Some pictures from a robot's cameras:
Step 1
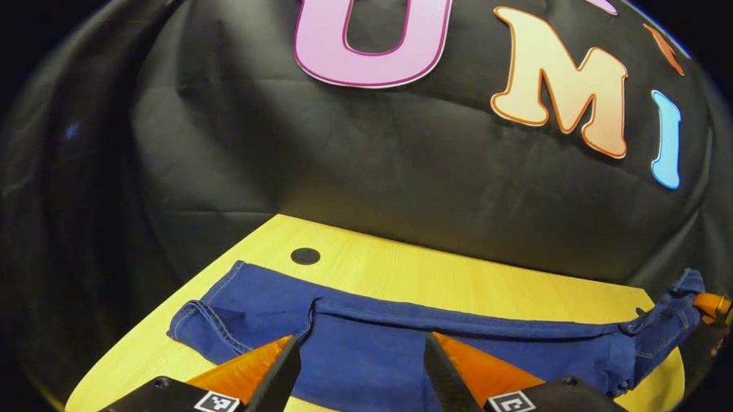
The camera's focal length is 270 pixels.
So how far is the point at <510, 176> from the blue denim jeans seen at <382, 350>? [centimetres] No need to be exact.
It comes to 39 centimeters.
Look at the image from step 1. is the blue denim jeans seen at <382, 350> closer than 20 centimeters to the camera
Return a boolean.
false
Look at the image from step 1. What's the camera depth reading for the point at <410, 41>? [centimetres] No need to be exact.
About 36 centimeters from the camera.
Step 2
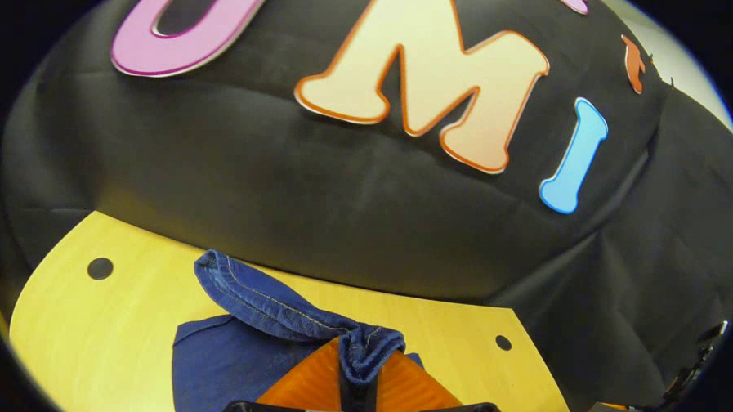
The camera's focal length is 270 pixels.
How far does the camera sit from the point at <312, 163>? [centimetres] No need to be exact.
35 centimeters, roughly.
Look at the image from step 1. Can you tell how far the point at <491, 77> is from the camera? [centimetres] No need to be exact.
About 36 centimeters.
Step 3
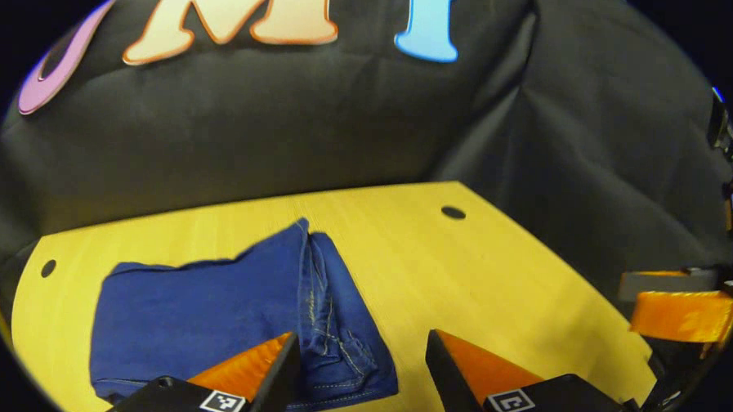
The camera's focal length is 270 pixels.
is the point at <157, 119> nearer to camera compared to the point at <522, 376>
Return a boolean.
false
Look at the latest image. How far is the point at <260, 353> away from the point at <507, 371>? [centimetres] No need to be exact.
Estimated: 11 centimeters.
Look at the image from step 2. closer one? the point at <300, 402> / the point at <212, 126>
The nearer one is the point at <300, 402>.
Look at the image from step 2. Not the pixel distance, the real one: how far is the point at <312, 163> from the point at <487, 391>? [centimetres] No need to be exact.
About 56 centimeters, straight-line.
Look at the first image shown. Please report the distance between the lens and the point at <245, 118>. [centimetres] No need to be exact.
I'd say 49 centimeters.
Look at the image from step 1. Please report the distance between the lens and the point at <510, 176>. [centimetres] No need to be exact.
43 centimeters, roughly.
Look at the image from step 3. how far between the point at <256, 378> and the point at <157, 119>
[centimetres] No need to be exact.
Estimated: 43 centimeters.
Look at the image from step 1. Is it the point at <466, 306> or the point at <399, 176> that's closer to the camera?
The nearer one is the point at <466, 306>.
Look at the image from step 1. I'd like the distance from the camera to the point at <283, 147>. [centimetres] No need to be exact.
That's 51 centimeters.
